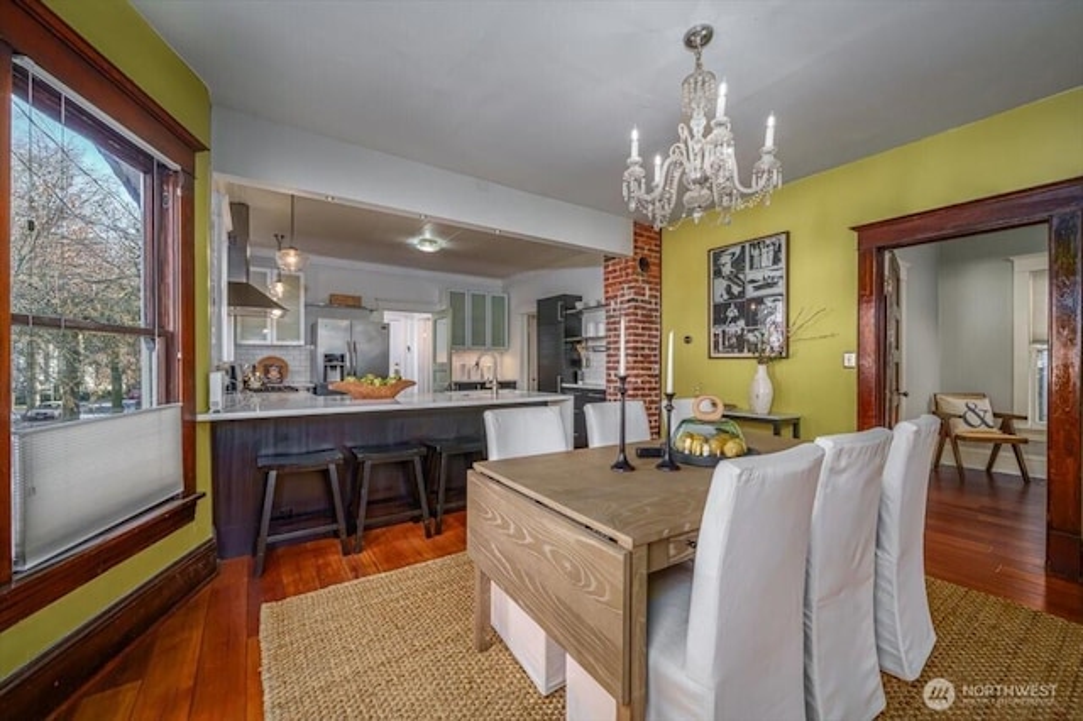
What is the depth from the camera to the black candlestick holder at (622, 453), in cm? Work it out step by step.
Edges: (623, 374), (622, 472)
True span across the line of sight ≈ 37.2 cm
Span in the image = √((623 - 622)² + (472 - 374)²) = 98 px
Focal length ≈ 450 px
Distance from the camera = focal length · true span / span in the image = 450 · 37.2 / 98 = 170.8 cm
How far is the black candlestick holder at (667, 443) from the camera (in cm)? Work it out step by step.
Edges: (667, 391), (667, 470)
True span across the line of sight ≈ 30.3 cm
Span in the image = 470 - 391 = 79 px
Distance from the camera = focal length · true span / span in the image = 450 · 30.3 / 79 = 172.6 cm
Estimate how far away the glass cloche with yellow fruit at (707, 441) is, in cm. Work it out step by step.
Edges: (672, 454), (753, 451)
True span across the line of sight ≈ 33.0 cm
Span in the image = √((753 - 672)² + (454 - 451)²) = 81 px
Distance from the camera = focal length · true span / span in the image = 450 · 33.0 / 81 = 183.3 cm
